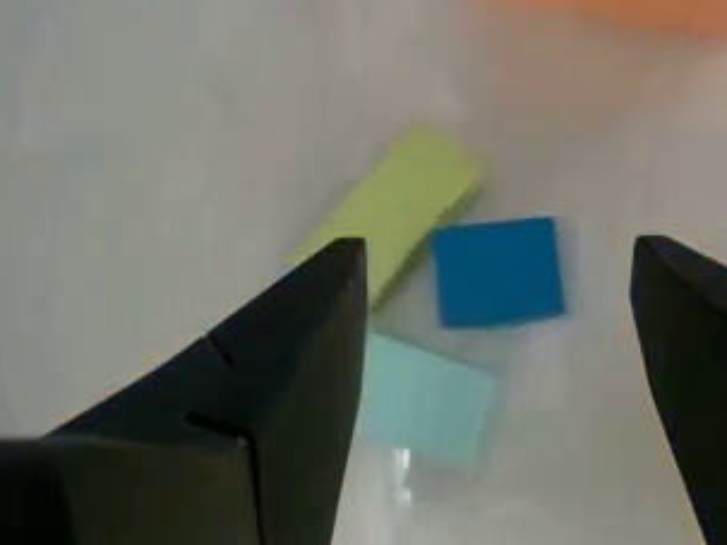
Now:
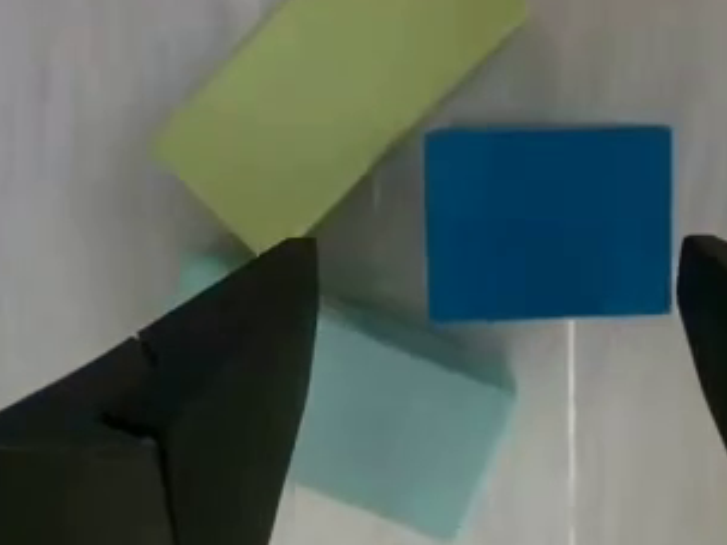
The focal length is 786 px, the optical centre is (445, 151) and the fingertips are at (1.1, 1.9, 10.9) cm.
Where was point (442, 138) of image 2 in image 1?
[441, 232]
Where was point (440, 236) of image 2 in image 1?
[447, 280]
